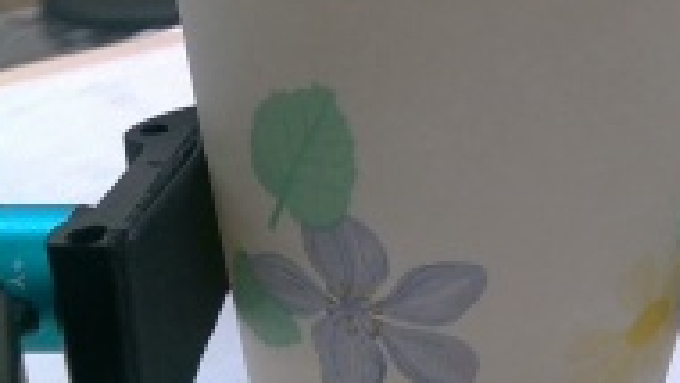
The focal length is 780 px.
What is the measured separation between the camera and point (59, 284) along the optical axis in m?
0.074

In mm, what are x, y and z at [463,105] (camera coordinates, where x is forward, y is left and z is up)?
(62, -10, 7)

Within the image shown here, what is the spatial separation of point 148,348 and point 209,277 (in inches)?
0.60

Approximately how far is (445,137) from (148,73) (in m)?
0.366

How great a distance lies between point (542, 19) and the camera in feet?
0.187

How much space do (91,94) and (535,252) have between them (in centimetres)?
35.1

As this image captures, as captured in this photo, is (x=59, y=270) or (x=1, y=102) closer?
(x=59, y=270)

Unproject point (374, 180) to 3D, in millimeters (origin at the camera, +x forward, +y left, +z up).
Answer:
(68, -3, 1)

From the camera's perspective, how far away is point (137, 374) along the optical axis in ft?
0.251

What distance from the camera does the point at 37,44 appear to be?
7.225 ft

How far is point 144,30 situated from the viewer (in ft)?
3.674

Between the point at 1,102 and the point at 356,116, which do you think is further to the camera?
the point at 1,102

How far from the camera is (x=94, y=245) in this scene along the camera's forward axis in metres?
0.073

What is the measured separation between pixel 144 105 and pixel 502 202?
0.329 m

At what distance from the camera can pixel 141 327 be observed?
0.248ft

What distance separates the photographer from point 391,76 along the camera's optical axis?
2.44 inches

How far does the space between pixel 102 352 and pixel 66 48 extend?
115.8cm

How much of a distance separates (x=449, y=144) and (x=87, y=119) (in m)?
0.327

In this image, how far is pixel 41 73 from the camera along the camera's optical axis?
41.1cm

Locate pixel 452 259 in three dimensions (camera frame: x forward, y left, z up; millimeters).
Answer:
(70, -10, -6)
